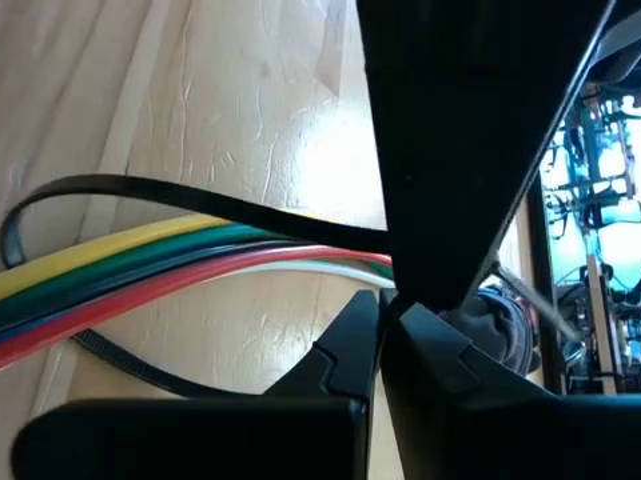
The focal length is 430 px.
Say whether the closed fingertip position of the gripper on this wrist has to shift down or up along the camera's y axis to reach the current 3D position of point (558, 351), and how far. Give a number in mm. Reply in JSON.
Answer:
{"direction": "down", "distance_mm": 117}

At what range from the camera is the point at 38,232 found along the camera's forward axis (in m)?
0.106

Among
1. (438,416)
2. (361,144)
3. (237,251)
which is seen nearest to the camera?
(438,416)

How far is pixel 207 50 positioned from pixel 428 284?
12.0cm

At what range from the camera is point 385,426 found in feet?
0.692

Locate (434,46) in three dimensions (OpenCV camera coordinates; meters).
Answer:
(0.015, -0.026, 0.056)

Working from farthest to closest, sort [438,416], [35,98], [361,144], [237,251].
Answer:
[361,144], [237,251], [35,98], [438,416]

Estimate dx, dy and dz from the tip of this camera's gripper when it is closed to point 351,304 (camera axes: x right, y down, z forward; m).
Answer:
(-0.011, -0.004, -0.016)

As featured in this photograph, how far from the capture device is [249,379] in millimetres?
153

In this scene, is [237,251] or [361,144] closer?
[237,251]

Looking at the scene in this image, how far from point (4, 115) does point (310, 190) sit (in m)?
0.113

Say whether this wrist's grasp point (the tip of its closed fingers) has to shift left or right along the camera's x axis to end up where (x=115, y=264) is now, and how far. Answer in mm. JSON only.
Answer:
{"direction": "left", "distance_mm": 70}

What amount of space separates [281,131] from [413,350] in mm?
128

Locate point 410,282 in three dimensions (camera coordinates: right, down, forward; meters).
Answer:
(0.016, 0.007, 0.076)

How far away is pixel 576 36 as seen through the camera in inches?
1.94

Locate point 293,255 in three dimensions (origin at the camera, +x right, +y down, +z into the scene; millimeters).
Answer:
(-10, 6, 171)

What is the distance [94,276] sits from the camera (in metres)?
0.109

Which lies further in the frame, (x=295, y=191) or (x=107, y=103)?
(x=295, y=191)

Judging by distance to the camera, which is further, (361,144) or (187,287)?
(361,144)

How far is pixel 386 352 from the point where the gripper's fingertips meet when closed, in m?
0.020

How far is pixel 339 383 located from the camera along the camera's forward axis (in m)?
0.061

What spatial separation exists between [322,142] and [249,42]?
5.4 cm

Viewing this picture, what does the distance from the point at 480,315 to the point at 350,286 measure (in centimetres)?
8.7

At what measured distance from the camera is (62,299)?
0.102m

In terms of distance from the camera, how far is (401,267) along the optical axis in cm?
7.5

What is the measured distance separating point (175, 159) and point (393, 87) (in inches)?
3.63

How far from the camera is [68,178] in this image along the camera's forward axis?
0.110 metres
